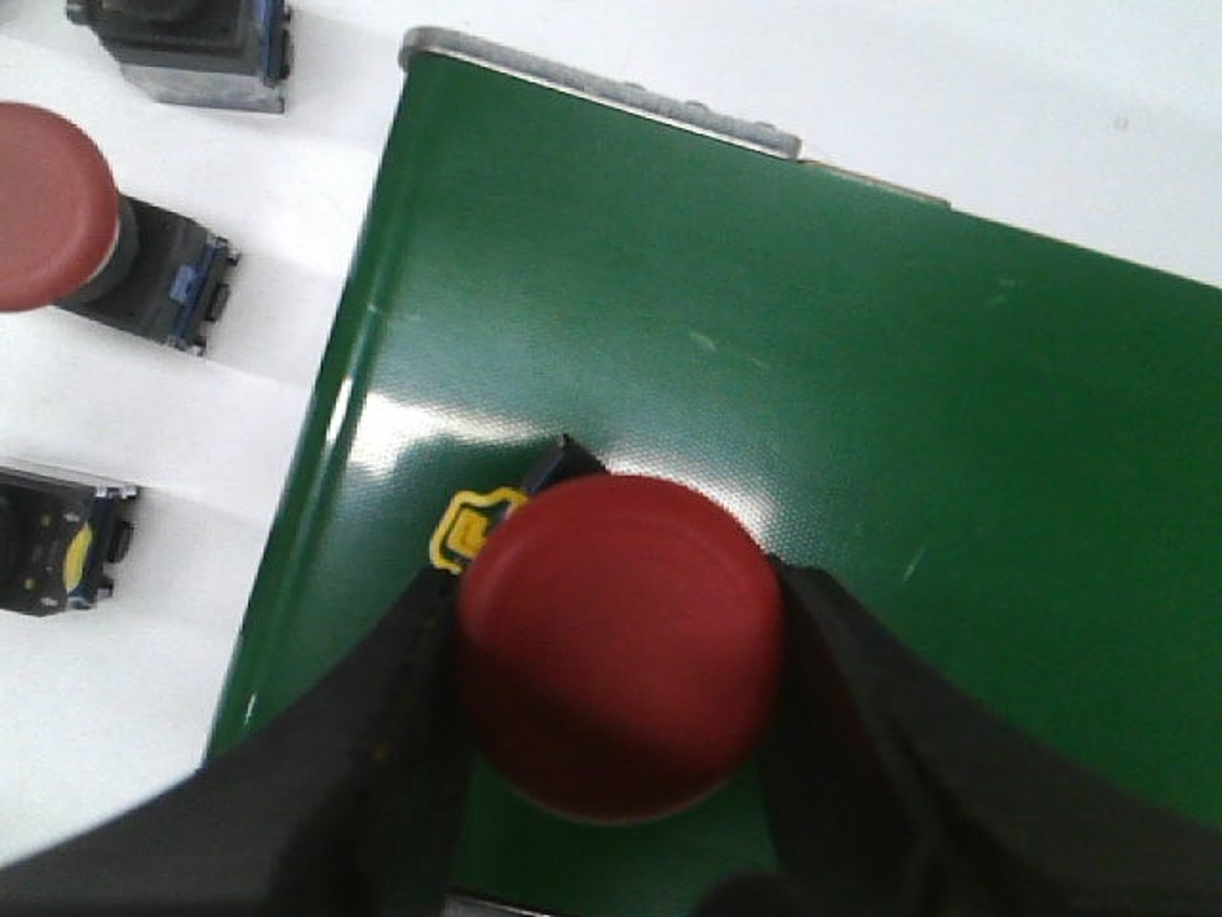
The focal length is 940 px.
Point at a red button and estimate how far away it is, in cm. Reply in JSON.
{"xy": [58, 186], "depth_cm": 17.0}
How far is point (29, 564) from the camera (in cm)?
20.3
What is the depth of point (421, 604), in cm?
10.0
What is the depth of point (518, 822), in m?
0.17
